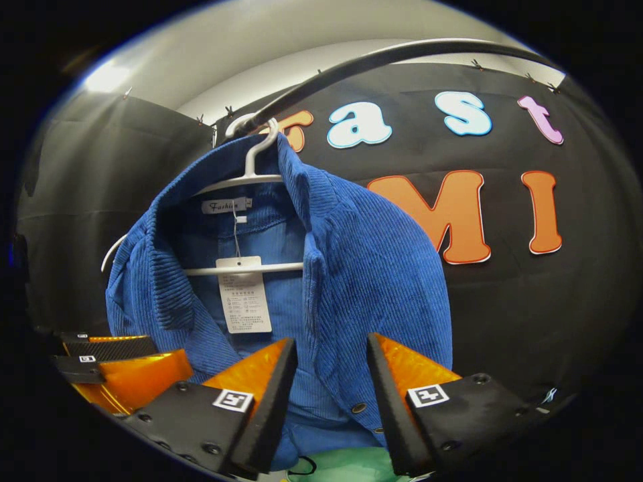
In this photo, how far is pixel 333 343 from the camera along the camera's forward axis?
0.565 ft

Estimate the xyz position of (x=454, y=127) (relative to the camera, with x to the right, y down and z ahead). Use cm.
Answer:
(45.4, -45.0, 54.2)

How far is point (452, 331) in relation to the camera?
558 millimetres

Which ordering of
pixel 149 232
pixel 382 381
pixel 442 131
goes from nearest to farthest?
pixel 382 381
pixel 149 232
pixel 442 131

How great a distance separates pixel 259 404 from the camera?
6.1 cm

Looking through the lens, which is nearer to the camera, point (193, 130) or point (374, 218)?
point (374, 218)

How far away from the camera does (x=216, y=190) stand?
0.20 metres

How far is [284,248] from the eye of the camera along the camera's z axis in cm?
20.4

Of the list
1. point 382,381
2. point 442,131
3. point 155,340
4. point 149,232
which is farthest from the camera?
point 442,131

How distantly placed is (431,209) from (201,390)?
66.1 centimetres

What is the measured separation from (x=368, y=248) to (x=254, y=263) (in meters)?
0.11

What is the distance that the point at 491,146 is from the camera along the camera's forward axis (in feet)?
1.62

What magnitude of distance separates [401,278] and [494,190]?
1.937 feet

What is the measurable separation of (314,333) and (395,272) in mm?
105

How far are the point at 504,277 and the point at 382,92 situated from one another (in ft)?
2.88

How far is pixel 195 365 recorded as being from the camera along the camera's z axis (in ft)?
0.42

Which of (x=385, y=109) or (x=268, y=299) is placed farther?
(x=385, y=109)

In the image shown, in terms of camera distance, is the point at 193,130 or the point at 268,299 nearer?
the point at 268,299

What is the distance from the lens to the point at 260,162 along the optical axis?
8.19 inches

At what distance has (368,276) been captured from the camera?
200mm

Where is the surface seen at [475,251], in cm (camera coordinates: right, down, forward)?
(46.1, 3.2, 52.7)

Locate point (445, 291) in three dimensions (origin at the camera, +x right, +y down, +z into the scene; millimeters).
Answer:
(135, 62, 203)

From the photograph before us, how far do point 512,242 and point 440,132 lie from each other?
18.63 inches
